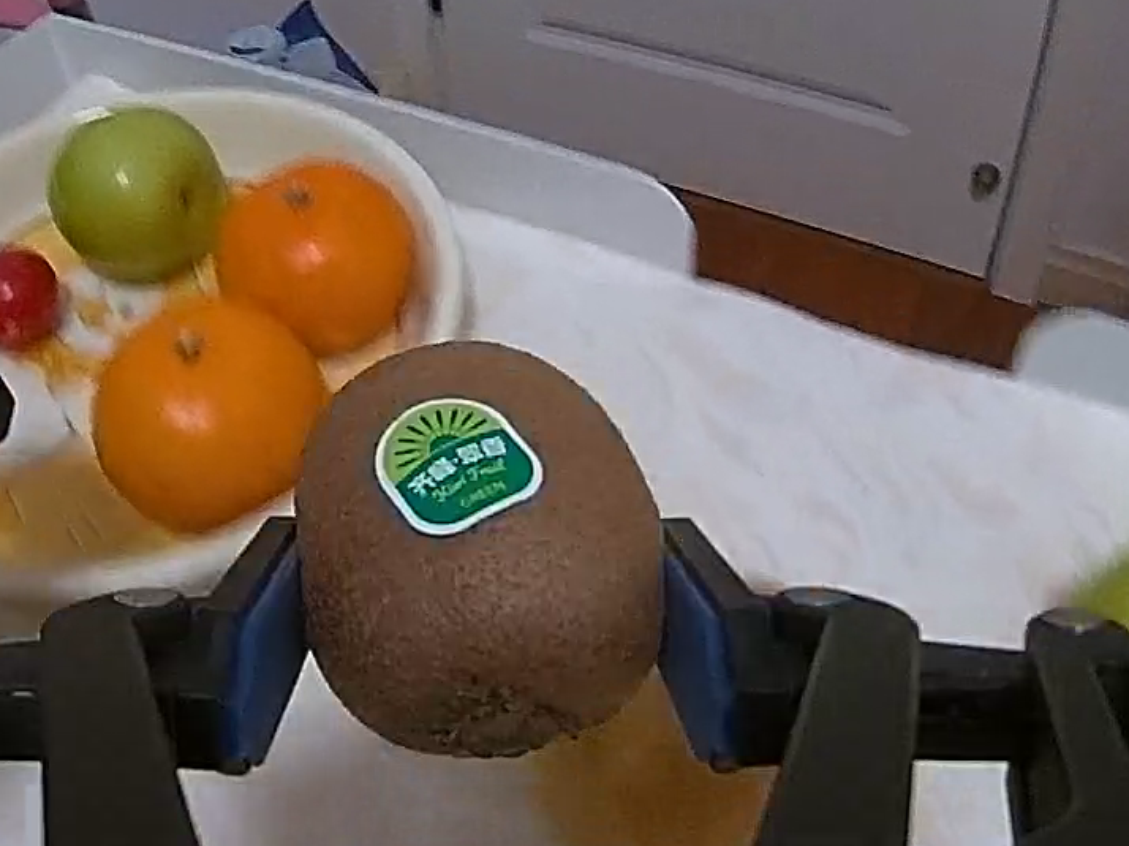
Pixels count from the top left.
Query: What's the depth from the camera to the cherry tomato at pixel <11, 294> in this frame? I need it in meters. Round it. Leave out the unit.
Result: 0.34
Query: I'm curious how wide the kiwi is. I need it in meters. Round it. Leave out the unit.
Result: 0.04
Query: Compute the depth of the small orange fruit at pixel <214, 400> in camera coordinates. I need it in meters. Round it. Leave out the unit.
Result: 0.28
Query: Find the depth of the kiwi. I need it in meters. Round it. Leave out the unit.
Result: 0.12
